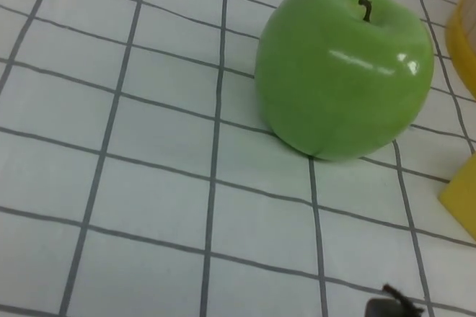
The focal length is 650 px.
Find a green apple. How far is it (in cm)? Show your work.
Pixel: (343, 57)
Opposite edges: (264, 27), (415, 116)
Size in pixels = sqrt((415 - 264)^2 + (116 - 27)^2) = 175 px
Physical size: about 7.6 cm
Distance from the camera = focal length * physical size / size in pixels = 650 * 7.6 / 175 = 28.2 cm
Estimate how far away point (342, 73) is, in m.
0.264
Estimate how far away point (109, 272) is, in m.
0.231
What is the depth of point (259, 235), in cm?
26.5
